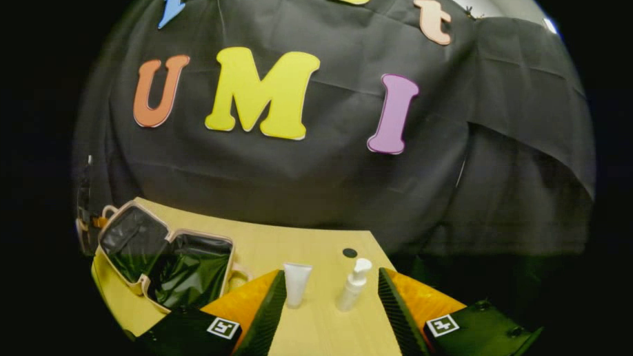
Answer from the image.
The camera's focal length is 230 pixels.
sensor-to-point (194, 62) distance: 607 mm
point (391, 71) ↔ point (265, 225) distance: 781 mm
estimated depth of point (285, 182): 765 mm
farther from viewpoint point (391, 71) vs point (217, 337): point (391, 71)
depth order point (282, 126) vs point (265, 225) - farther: point (265, 225)
